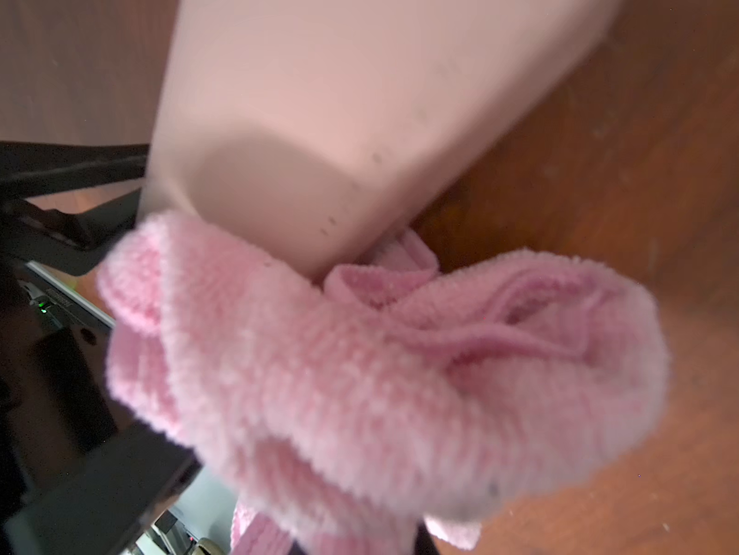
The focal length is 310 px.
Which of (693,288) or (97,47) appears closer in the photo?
(693,288)

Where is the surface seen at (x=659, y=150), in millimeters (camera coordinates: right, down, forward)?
(63, -26, 66)

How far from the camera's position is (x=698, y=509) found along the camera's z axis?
4.02 inches

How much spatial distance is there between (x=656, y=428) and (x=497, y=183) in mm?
88

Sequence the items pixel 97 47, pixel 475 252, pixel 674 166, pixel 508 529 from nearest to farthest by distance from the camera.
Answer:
pixel 674 166
pixel 475 252
pixel 97 47
pixel 508 529

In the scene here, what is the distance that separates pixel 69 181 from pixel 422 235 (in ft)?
0.416

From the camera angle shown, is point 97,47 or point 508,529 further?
point 508,529

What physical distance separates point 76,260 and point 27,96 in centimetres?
11.5

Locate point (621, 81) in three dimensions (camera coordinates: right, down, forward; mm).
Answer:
(53, -38, 64)

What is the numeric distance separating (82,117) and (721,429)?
273mm

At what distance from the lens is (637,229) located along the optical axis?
0.245ft

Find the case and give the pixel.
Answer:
[347,110]

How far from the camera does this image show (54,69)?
145mm

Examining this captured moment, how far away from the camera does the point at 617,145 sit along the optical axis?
69 mm

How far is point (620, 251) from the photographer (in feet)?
0.257

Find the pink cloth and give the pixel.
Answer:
[395, 360]

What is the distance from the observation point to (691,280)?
0.245 ft

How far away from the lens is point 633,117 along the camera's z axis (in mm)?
66

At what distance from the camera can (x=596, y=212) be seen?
7.7 centimetres
